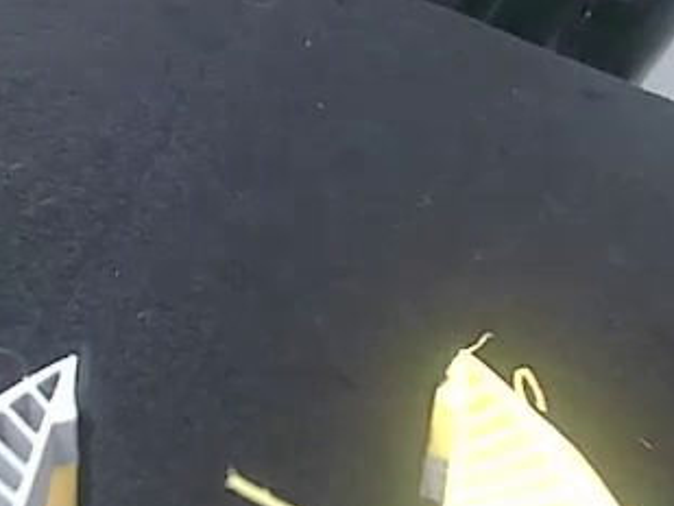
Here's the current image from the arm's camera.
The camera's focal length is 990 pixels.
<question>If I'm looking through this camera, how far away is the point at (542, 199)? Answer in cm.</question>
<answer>Estimated at 36.2 cm.</answer>
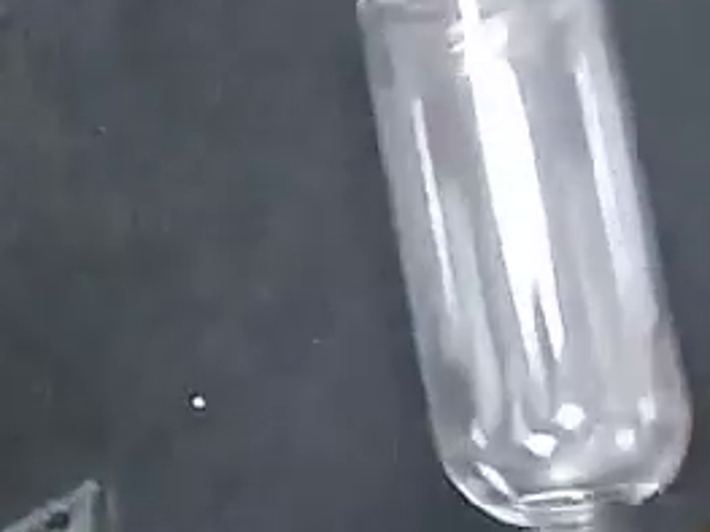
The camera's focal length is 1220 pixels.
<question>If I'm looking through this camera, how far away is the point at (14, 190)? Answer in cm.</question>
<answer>Estimated at 21.3 cm.</answer>
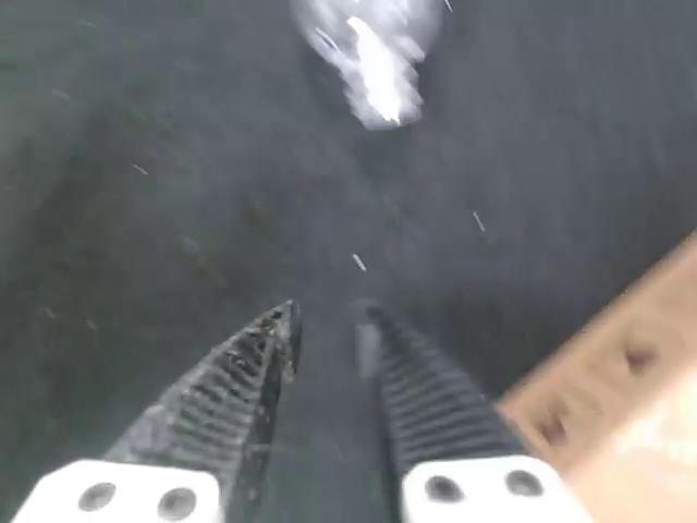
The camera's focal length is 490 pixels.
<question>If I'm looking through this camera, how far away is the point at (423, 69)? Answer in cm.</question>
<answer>Estimated at 16.8 cm.</answer>
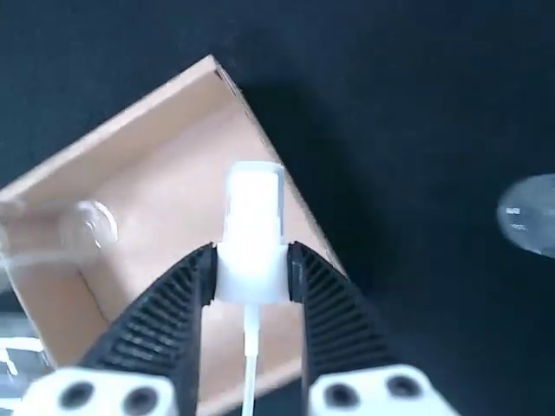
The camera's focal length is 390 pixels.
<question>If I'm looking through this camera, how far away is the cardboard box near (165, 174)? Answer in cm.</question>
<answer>Estimated at 23.8 cm.</answer>
